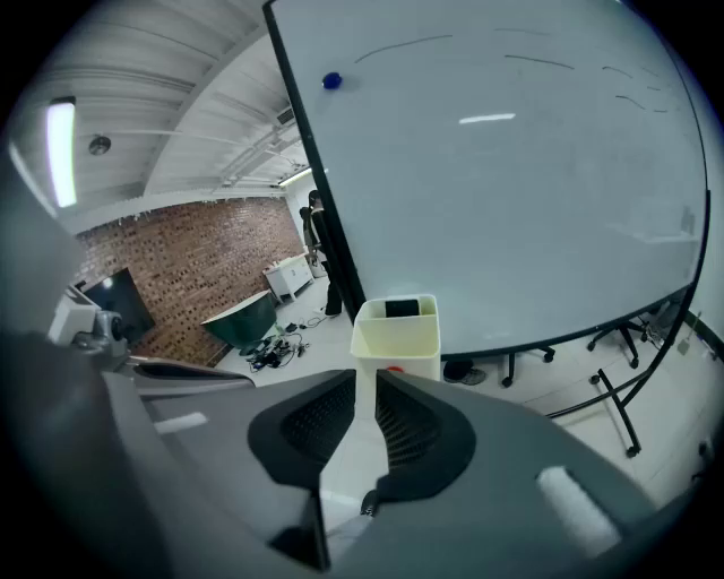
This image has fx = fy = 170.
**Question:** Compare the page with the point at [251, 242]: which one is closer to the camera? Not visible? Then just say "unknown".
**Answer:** unknown

**Question:** Where in the image do you see the black block-shaped eraser, and how far from the camera (in cm)? Not visible? Then just say "unknown".
**Answer:** [403, 305], 26.3 centimetres

